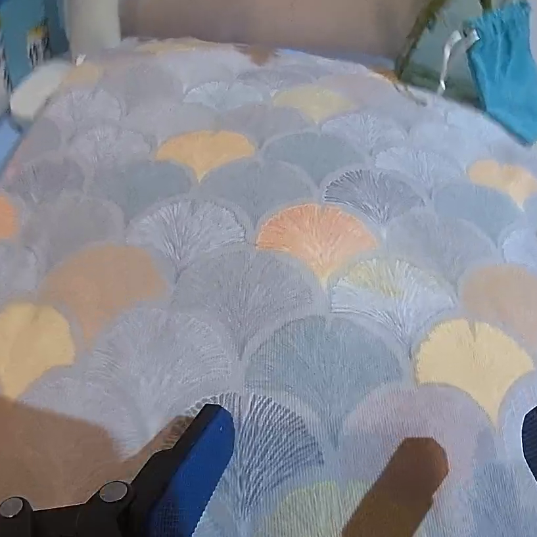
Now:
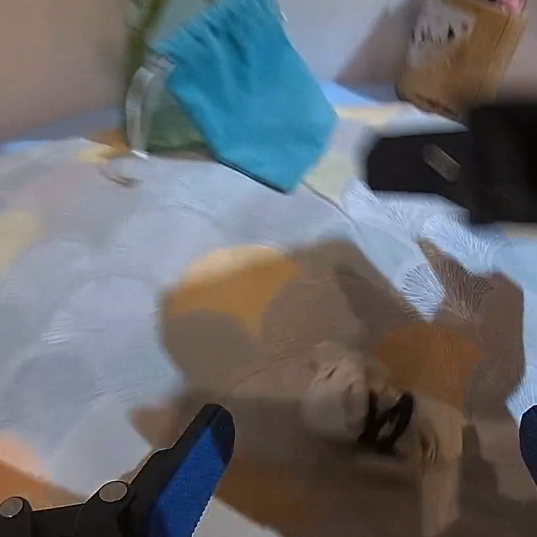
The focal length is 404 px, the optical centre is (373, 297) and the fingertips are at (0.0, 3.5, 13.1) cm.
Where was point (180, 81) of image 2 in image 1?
[476, 49]
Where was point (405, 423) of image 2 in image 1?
out of view
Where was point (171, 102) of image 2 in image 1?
[465, 61]
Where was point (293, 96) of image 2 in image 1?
[531, 88]
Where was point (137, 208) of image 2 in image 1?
[430, 118]
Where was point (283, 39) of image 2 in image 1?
[528, 49]
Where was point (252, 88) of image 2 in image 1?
[507, 74]
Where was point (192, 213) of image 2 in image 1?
[470, 134]
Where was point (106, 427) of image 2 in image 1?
[429, 224]
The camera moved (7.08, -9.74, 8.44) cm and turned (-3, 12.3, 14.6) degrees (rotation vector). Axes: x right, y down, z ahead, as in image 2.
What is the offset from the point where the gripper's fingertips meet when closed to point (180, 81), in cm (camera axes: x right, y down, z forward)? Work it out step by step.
Same point in image 1: (476, 49)
Lens distortion: too large to triangulate
Depth by eye ~ 16.7 cm
Right of the camera ~ -9.8 cm
Down from the camera ~ -11.0 cm
Offset = (right, down, depth) - fingertips = (-9.8, -11.0, 16.7) - (0.0, 3.5, 13.1) = (-9.8, -14.5, 3.6) cm
Is that point where the fingertips would close? no
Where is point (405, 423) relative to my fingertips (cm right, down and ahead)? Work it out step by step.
Same point in image 1: out of view, so can't triangulate
Depth by eye ~ 12.9 cm
Right of the camera ~ 1.0 cm
Down from the camera ~ 4.2 cm
Offset = (right, down, depth) - fingertips = (1.0, 4.2, 12.9) - (0.0, 3.5, 13.1) = (1.0, 0.7, -0.2) cm
Is that point where the fingertips would close? yes
